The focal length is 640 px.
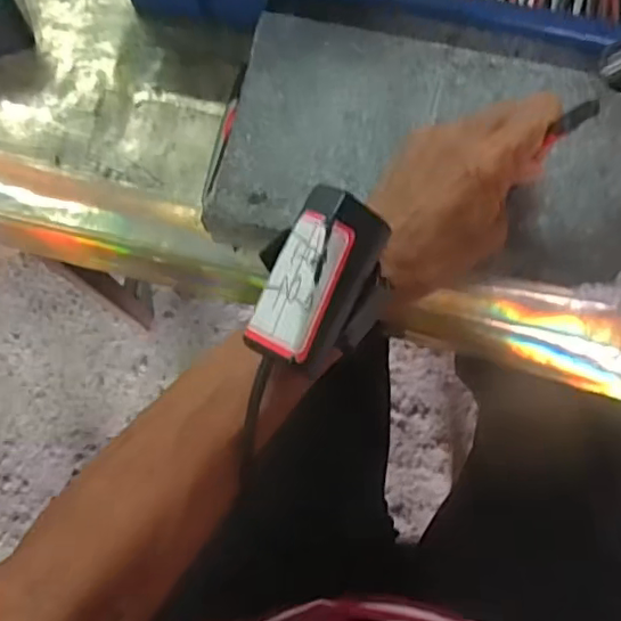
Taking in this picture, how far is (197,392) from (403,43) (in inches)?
9.75

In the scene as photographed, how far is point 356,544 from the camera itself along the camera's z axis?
498mm

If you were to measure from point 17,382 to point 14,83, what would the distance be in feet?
1.939

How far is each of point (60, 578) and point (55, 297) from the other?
0.751 metres

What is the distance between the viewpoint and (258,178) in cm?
36.2

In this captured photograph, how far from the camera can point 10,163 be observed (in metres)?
0.408

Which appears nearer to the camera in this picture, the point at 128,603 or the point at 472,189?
the point at 128,603

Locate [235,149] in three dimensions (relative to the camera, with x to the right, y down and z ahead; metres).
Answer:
(-0.044, -0.093, 0.364)

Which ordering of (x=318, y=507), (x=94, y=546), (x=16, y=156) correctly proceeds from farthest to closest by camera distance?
(x=318, y=507)
(x=16, y=156)
(x=94, y=546)

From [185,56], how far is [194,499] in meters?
0.308

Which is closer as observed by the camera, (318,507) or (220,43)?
(220,43)

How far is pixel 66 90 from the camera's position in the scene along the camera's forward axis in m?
0.418

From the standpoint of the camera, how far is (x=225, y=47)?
0.428 m

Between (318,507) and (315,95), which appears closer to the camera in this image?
(315,95)

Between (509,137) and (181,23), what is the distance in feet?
0.864

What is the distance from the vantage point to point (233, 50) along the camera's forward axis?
0.428m

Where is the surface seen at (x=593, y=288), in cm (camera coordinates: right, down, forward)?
(16.0, -1.2, 37.0)

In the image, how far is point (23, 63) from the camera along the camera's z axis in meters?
0.419

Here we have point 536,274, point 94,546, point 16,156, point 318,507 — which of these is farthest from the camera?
point 318,507

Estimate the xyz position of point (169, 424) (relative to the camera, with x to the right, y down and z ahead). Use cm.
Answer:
(-5.9, 4.8, 26.3)

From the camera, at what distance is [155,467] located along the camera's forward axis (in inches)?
9.91

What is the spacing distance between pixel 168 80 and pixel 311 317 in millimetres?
267

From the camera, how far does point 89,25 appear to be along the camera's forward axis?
430mm
